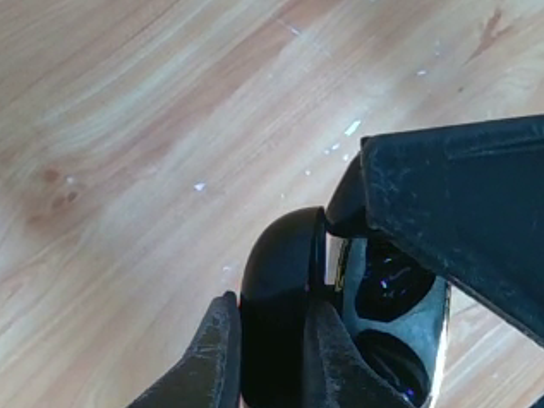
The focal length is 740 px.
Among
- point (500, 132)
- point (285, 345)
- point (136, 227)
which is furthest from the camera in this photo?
point (136, 227)

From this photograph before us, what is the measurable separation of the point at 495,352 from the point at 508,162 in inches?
12.22

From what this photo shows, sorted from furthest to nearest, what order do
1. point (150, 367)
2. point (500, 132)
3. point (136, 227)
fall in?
point (150, 367) > point (136, 227) > point (500, 132)

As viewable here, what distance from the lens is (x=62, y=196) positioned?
28.7cm

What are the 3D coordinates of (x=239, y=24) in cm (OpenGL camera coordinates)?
(-1.2, 6.9, -28.7)

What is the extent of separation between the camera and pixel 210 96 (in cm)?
29.3

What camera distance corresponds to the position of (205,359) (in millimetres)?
108

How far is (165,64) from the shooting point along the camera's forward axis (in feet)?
0.930

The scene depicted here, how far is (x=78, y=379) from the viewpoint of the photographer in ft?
1.037

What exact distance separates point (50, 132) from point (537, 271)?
21.1cm

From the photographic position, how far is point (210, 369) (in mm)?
104

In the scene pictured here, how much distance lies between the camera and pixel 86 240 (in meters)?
0.296

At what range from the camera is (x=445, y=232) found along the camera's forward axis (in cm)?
11.0

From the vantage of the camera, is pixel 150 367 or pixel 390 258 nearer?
pixel 390 258

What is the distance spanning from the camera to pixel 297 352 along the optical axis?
13.6 cm

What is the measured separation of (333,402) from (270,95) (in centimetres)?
21.9

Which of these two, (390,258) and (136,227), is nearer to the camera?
(390,258)

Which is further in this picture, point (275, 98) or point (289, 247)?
point (275, 98)

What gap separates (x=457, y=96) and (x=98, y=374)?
199mm

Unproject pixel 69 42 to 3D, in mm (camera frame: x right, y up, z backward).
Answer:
(-72, 58, -269)

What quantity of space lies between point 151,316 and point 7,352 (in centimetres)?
6.0

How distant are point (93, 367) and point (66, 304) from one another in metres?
0.033

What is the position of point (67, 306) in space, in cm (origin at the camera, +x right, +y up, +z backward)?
(-8.3, -4.2, -30.3)
